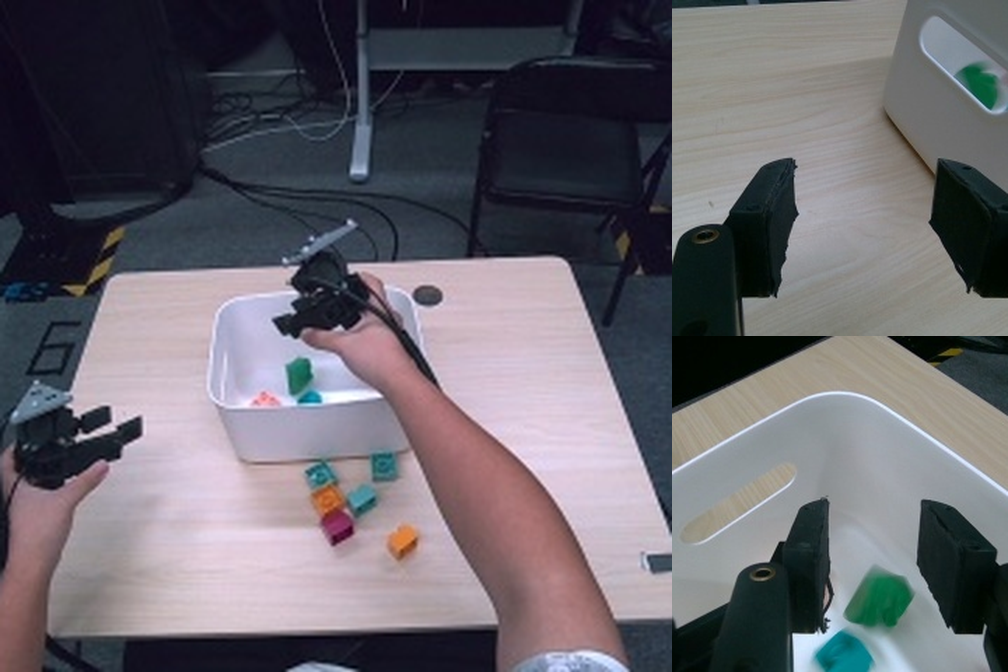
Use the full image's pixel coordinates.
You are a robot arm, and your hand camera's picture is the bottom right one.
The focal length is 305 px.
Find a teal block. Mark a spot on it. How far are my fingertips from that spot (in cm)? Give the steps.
Where the fingertips would meet: at (871, 521), depth ≈ 11.2 cm
Teal block: at (846, 654), depth ≈ 22.6 cm
Ahead = object depth − fingertip depth = 22.6 − 11.2 = 11.4 cm
Right of the fingertips ≈ -1.0 cm
Down from the fingertips ≈ 10.6 cm
Distance = √(ahead² + right² + down²) = √(11.4² + (-1.0)² + 10.6²) = 15.6 cm
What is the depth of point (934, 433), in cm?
35.4
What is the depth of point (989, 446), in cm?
34.1
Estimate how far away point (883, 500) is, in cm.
22.7
